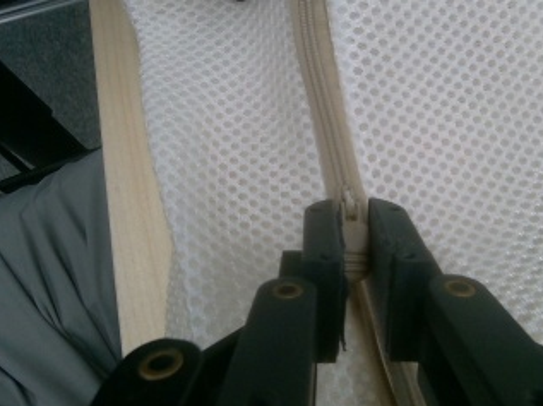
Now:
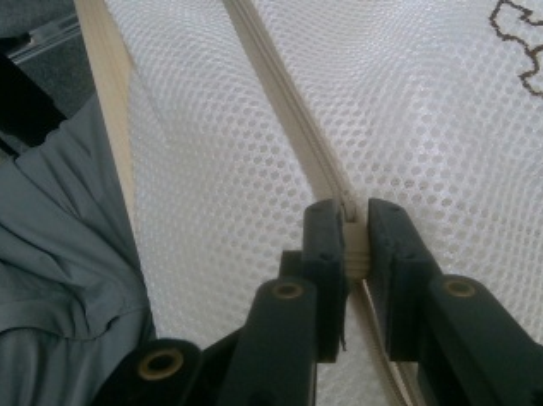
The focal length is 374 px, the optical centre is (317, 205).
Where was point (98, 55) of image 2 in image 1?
[114, 133]
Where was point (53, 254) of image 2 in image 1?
[18, 377]
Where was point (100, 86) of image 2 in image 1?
[111, 183]
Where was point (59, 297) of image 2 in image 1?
out of view
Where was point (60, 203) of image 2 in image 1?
[38, 303]
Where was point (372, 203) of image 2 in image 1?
on the gripper
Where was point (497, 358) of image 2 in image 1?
on the gripper
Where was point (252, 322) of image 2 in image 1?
on the gripper
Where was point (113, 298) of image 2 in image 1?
out of view
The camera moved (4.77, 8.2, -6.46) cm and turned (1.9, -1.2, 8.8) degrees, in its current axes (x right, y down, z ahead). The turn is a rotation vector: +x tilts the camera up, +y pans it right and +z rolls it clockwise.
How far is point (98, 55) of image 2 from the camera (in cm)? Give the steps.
Match in image 1: (114, 133)
Lens distortion: small
Corrected for the turn = (114, 133) rotated by (-1.9, 1.2, -8.8) degrees = (117, 177)
Parallax in y = 177 - 55 = 122 px
Pixels from centre = 177 - 205 = -28 px
Depth = (focal length · move down - pixels from centre · move ahead) / parallax = (374 · 8.2 - (-28) · (-6.46)) / 122 = (3066.8 - 180.88) / 122 = 2885.92 / 122 = 23.7 cm
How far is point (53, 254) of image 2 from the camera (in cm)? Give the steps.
Match in image 1: (18, 377)
Lens distortion: small
Corrected for the turn = (18, 377) rotated by (-1.9, 1.2, -8.8) degrees = (56, 433)
Parallax in y = 433 - 254 = 179 px
Pixels from centre = 433 - 205 = 228 px
Depth = (focal length · move down - pixels from centre · move ahead) / parallax = (374 · 8.2 - 228 · (-6.46)) / 179 = (3066.8 - (-1472.88)) / 179 = 4539.68 / 179 = 25.4 cm
